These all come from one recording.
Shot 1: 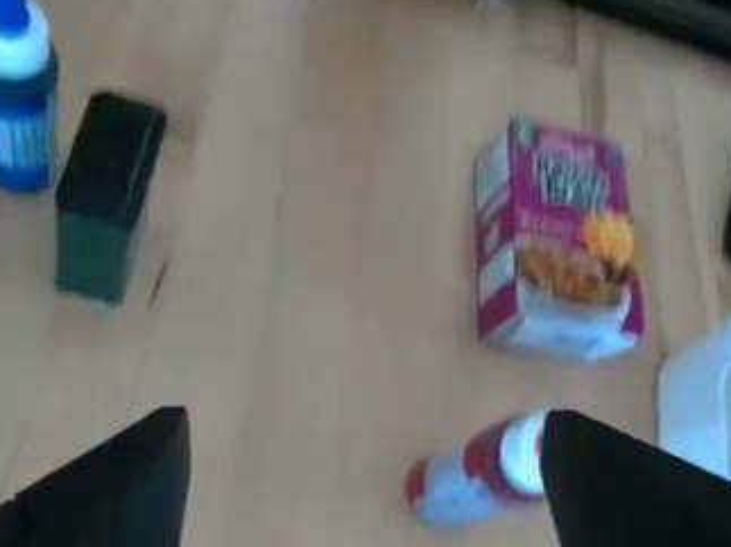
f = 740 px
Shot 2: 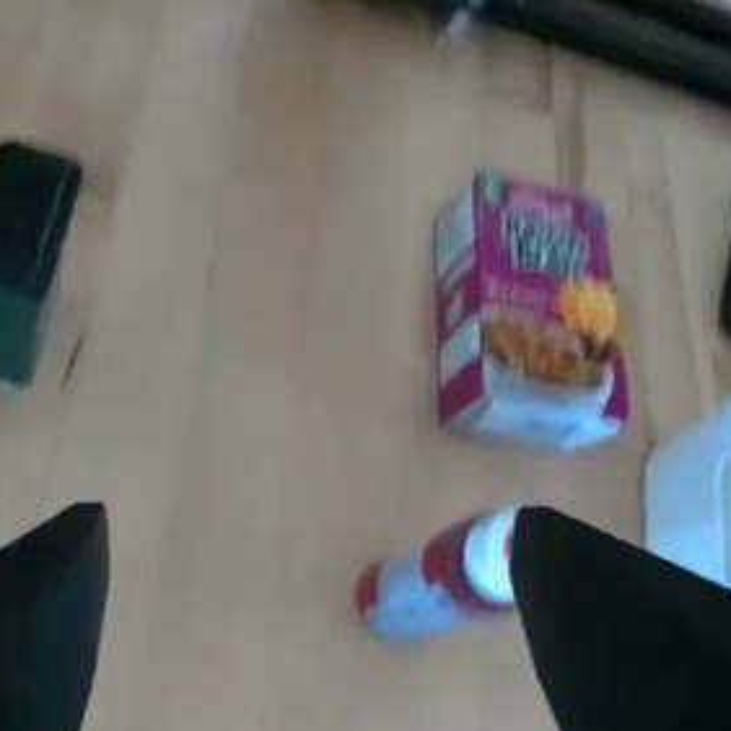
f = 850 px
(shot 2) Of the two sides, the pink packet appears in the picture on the right.
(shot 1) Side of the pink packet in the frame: right.
